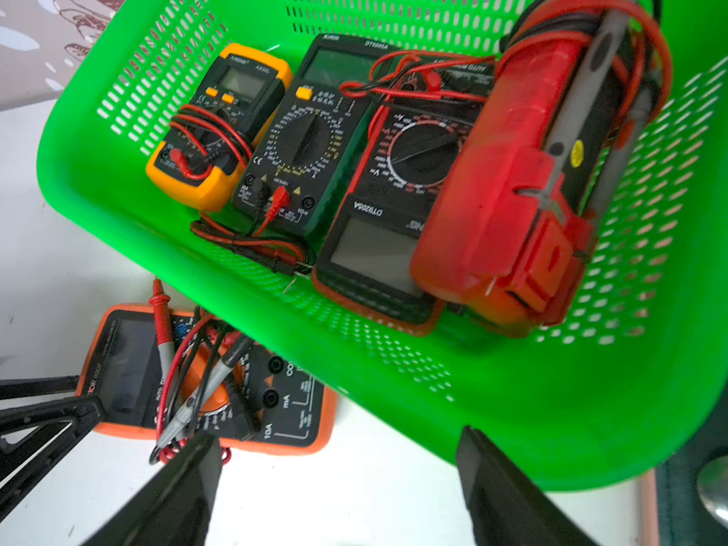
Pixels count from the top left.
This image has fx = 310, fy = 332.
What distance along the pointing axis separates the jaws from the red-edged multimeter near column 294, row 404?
Roughly 6.9 centimetres
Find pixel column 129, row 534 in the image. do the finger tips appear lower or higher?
Higher
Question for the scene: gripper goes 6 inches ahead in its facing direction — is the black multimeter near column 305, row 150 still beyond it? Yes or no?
Yes
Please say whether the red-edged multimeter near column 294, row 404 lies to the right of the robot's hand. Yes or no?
No
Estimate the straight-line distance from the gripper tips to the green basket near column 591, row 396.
Roughly 9.3 centimetres
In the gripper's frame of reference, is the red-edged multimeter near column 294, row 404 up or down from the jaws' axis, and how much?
6.2 centimetres down
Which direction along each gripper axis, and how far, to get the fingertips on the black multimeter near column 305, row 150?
2.6 centimetres left; 5.9 centimetres up; 18.8 centimetres forward
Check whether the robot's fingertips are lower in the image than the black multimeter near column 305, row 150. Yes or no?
Yes
